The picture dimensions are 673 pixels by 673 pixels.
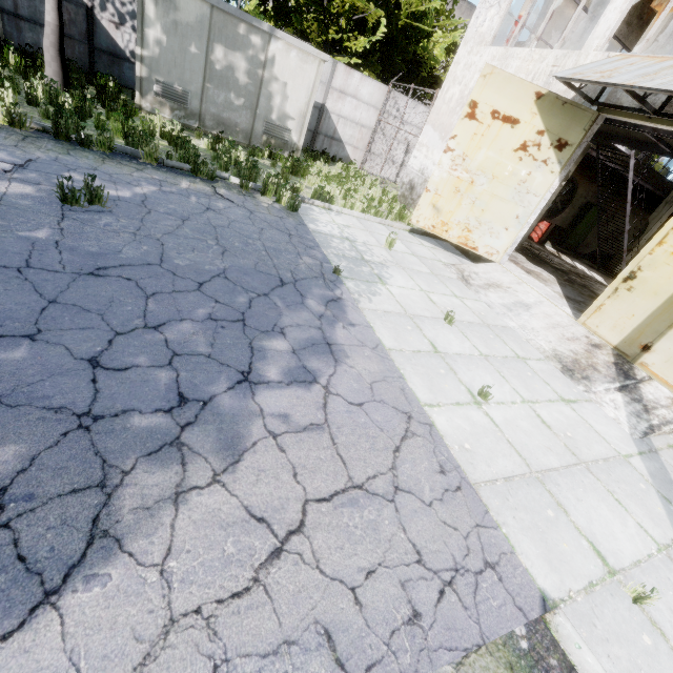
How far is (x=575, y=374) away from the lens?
245 inches

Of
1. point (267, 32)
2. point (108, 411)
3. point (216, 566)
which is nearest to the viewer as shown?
point (216, 566)

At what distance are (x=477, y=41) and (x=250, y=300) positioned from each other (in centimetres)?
1261

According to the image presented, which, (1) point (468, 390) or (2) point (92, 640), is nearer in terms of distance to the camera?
(2) point (92, 640)

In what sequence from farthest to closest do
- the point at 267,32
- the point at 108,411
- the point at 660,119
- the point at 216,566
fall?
the point at 267,32
the point at 660,119
the point at 108,411
the point at 216,566

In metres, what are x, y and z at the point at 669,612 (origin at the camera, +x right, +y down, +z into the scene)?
(2.91, 2.41, 2.94)

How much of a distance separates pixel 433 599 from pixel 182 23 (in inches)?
553

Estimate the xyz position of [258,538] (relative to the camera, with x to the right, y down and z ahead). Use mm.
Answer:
(-525, 1356, 2254)

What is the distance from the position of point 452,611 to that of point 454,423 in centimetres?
194

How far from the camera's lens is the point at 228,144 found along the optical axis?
9.53 m

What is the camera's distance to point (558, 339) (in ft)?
23.3

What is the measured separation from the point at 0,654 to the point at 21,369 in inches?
72.7

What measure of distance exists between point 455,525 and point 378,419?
116cm

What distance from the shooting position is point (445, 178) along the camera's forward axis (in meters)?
9.01

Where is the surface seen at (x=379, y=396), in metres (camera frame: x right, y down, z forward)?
(0.49, 0.69, 3.85)

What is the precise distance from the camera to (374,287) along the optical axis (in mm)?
6270

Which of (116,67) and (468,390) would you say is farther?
(116,67)

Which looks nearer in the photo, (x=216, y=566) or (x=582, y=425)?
(x=216, y=566)

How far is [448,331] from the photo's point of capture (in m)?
5.89

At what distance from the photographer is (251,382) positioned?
3.34 m

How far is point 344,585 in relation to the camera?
222 centimetres

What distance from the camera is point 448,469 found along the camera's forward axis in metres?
3.35

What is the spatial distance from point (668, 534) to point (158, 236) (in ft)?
24.3
